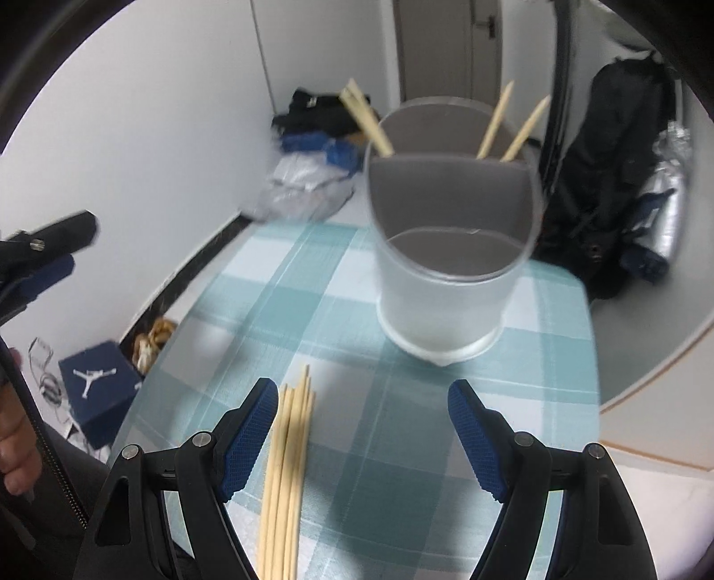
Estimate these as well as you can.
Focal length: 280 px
### Can you tell me whether the table located at [536, 402] or the spot at pixel [579, 206] is closer to the camera?
The table located at [536, 402].

### How much distance separates the camera from the frosted utensil holder located at [446, 290]?
~14.3cm.

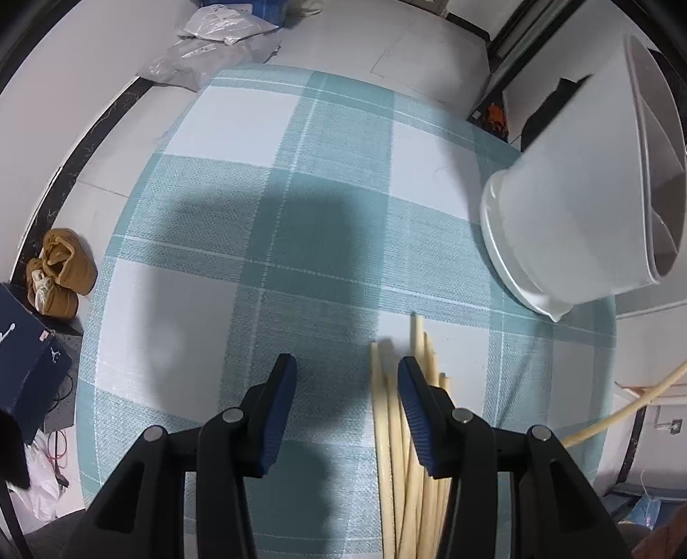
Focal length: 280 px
### Can you tell me whether the spot at pixel [354, 76] or the spot at pixel [151, 312] is closer to the camera?
The spot at pixel [151, 312].

### How much distance separates the camera from the spot at pixel [304, 377]?
~11.1cm.

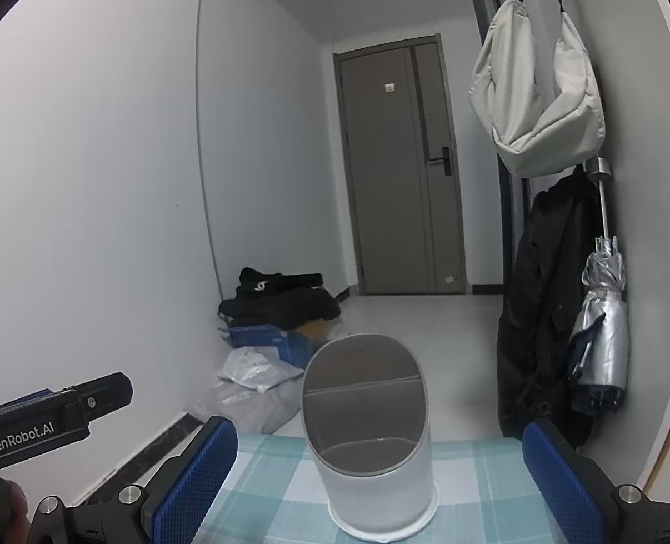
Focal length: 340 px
### Can you tell me whether the pale bag located at [534, 91] or the white utensil holder located at [373, 469] is closer to the camera?
The white utensil holder.

### How much distance separates the camera from the grey door located at [401, 169]?
~243.3cm.

